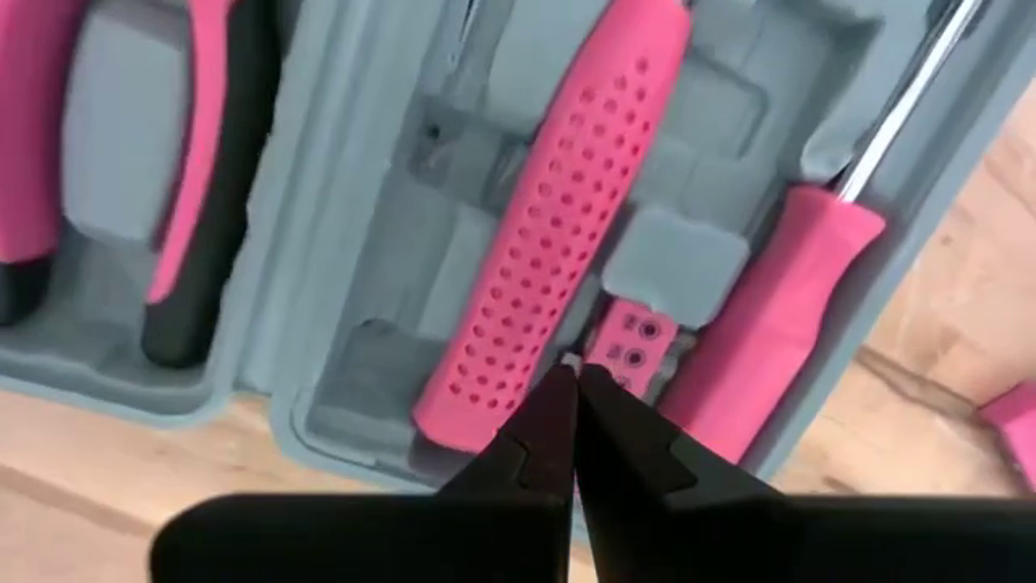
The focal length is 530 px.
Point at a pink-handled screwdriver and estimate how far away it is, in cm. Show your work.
Pixel: (779, 308)
Endpoints: (790, 189), (871, 240)
Span in the image = √((871 - 790)² + (240 - 189)²) = 96 px
Real span ≈ 2.0 cm
Distance from the camera = focal length × real span / span in the image = 530 × 2.0 / 96 = 11.0 cm
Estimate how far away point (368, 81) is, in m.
0.095
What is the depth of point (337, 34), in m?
0.092
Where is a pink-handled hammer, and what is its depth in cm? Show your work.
Pixel: (551, 243)
Endpoints: (510, 201), (601, 241)
Span in the image = √((601 - 510)² + (241 - 201)²) = 99 px
Real span ≈ 2.1 cm
Distance from the camera = focal length × real span / span in the image = 530 × 2.1 / 99 = 11.2 cm
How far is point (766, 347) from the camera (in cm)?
12.2
